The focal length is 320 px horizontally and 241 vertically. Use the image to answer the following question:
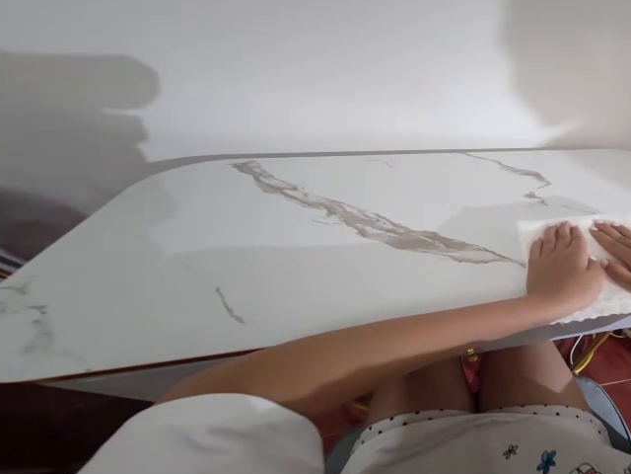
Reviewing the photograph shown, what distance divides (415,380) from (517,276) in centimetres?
32.0

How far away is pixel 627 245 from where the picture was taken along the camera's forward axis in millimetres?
237

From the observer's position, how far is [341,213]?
0.491 m

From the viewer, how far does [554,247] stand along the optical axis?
27.8 cm

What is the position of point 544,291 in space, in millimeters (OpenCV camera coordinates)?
(162, 64, 223)

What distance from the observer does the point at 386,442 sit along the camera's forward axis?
453 mm

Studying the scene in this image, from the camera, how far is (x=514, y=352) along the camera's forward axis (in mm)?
500

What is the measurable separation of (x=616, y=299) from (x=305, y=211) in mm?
417

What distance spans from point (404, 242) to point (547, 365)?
1.231 ft

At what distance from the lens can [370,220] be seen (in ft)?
1.517

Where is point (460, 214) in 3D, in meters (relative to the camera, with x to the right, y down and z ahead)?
(0.161, -0.039, 0.418)

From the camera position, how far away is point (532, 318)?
0.728ft

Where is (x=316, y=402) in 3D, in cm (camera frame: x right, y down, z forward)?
(0.0, 13.2, 23.6)

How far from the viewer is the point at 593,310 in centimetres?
22.9

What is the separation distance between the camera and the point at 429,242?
0.393m
